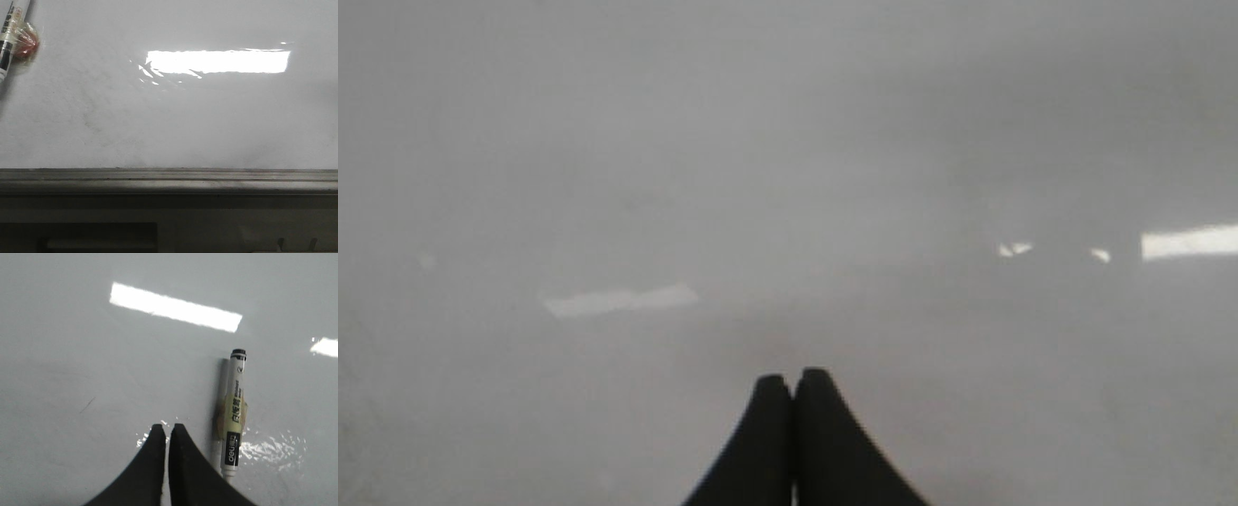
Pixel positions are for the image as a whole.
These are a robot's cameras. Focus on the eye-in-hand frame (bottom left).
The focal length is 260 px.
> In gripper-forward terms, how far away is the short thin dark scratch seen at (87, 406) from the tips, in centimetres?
8.9
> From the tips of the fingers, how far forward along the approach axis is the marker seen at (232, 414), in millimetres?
112
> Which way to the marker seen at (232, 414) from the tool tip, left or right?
right
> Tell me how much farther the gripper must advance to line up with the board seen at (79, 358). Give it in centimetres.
10.6
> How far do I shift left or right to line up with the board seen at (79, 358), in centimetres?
7.1 left
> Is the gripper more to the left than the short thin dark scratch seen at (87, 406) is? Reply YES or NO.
NO.
